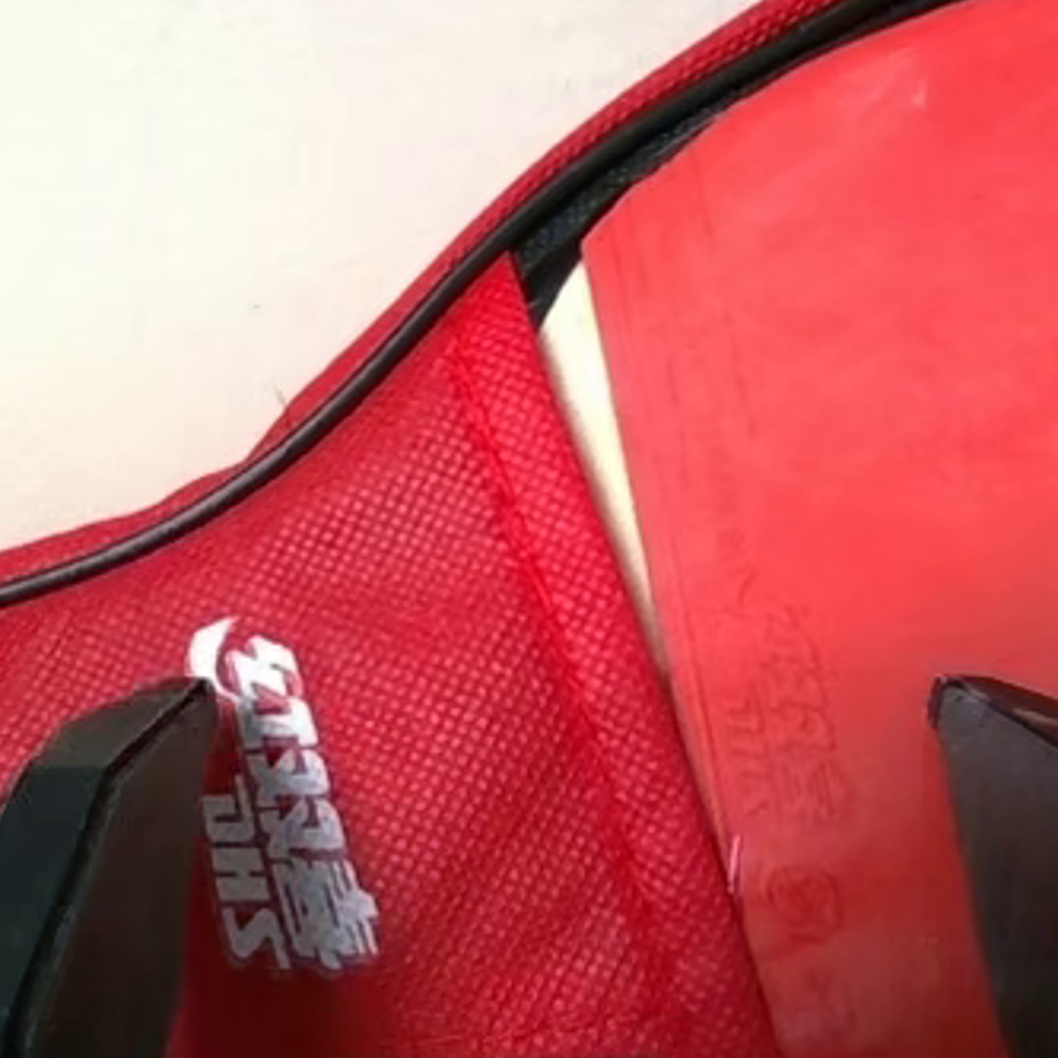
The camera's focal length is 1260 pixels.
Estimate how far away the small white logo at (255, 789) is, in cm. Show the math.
Actual size ~ 3.6 cm
Opposite edges: (202, 629), (316, 969)
Size in the image = sqrt((316 - 202)**2 + (969 - 629)**2) = 359 px
Distance = focal length * actual size / size in the image = 1260 * 3.6 / 359 = 12.6 cm
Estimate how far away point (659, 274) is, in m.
0.130
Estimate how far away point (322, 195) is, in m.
0.155
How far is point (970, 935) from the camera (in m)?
0.114
